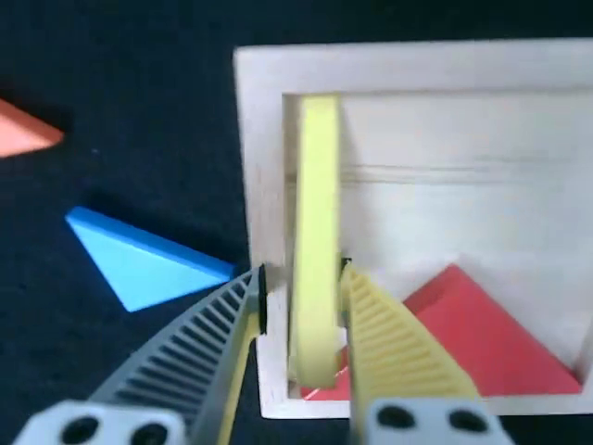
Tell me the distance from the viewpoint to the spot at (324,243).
In camera coordinates, the spot at (324,243) has a depth of 108 millimeters.
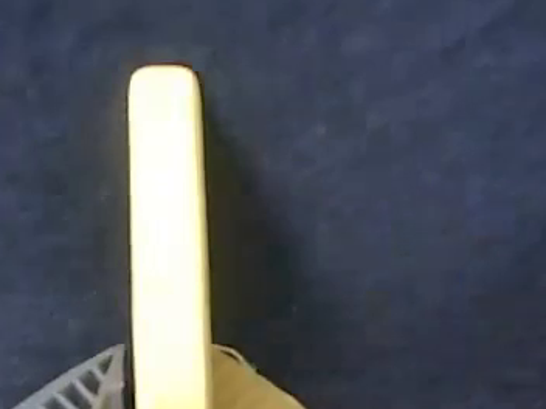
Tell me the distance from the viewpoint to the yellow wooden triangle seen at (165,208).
In camera coordinates, the yellow wooden triangle seen at (165,208) has a depth of 92 millimeters.
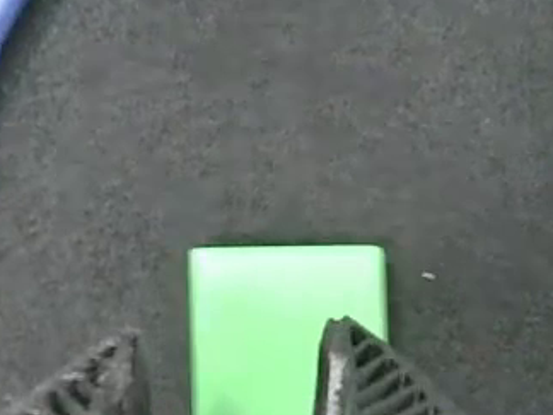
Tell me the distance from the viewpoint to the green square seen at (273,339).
In camera coordinates, the green square seen at (273,339) has a depth of 143 millimeters.
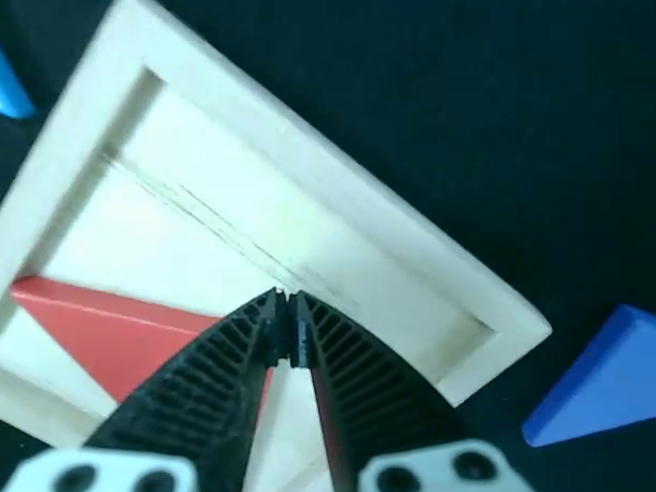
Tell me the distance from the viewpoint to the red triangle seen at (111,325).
In camera coordinates, the red triangle seen at (111,325) has a depth of 133 millimeters.
